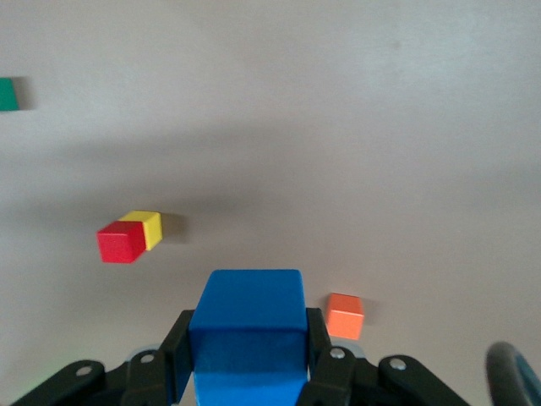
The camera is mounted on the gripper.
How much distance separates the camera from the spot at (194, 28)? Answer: Its depth is about 45.7 centimetres.
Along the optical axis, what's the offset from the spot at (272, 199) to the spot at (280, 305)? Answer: -37.8 centimetres.
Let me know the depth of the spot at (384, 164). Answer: About 48.2 centimetres from the camera.
